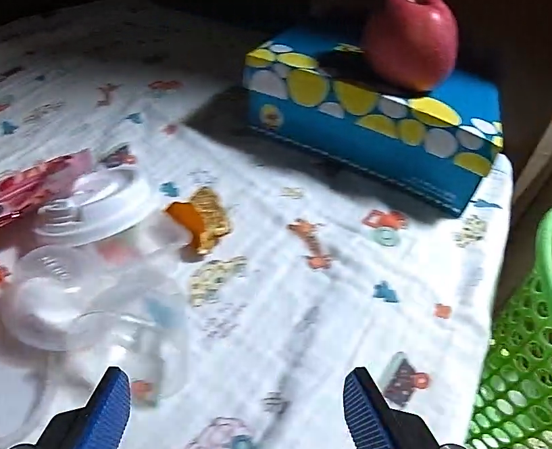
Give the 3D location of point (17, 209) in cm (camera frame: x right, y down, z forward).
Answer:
(-16.9, -1.3, 23.7)

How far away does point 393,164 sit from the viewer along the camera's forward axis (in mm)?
347

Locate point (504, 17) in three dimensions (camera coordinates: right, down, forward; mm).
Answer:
(241, -220, 347)

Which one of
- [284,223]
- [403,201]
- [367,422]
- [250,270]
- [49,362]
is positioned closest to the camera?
[367,422]

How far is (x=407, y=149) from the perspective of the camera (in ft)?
1.078

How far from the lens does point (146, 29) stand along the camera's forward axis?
1.885ft

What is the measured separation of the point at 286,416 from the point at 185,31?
563mm

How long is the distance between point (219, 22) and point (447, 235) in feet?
1.659

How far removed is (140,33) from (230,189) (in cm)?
38.5

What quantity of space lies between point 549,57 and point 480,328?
30.2 cm

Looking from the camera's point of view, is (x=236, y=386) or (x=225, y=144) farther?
(x=225, y=144)

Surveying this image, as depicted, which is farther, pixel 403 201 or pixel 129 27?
pixel 129 27

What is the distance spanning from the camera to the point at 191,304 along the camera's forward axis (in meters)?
0.253

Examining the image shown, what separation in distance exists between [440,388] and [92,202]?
24.4cm

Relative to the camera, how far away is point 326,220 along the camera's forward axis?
0.325m

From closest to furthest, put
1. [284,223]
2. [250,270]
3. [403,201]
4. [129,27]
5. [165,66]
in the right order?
1. [250,270]
2. [284,223]
3. [403,201]
4. [165,66]
5. [129,27]

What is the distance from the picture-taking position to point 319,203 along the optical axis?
1.104 ft

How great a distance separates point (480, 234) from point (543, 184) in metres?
0.703

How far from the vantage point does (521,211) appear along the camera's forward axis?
92.1 centimetres

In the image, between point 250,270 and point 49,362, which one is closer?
point 49,362

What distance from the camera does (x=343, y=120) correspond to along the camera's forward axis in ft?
1.113

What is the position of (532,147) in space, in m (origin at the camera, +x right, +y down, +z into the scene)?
(0.306, -0.098, 0.424)

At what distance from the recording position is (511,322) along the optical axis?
301 millimetres
